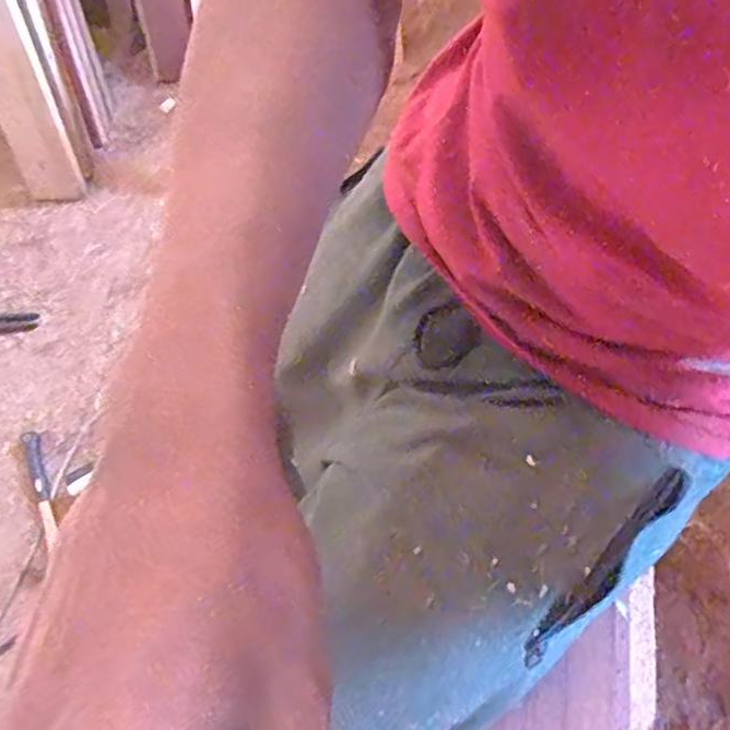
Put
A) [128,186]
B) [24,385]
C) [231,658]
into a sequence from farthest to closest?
[128,186] > [24,385] > [231,658]

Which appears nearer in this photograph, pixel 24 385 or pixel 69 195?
pixel 24 385

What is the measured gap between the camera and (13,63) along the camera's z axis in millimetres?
1433

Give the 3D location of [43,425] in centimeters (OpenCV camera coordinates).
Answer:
(-60.8, 10.9, 135.8)

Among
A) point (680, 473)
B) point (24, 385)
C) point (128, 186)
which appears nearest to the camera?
point (680, 473)

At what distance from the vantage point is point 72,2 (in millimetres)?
1444

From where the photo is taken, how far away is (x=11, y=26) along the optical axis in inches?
54.96

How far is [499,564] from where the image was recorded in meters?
0.371

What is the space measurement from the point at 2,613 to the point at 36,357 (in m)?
0.474

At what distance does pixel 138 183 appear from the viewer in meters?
1.572

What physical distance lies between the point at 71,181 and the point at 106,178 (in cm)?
10.6

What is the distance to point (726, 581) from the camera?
88.2 cm

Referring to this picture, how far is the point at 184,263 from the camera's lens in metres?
0.207

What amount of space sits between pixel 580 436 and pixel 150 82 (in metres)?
1.727

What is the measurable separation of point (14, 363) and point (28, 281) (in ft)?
0.629

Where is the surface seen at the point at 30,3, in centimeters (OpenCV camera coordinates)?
(-69.3, -75.8, 140.4)

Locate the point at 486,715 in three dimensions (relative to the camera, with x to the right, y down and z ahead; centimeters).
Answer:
(7.8, 21.5, 43.0)

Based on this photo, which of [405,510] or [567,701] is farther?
[567,701]

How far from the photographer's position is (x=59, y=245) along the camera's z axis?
1513mm

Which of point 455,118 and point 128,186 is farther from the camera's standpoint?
point 128,186

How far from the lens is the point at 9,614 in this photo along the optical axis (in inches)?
49.91

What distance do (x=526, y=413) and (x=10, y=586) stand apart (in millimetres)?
1206

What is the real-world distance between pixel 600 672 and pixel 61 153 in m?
1.563
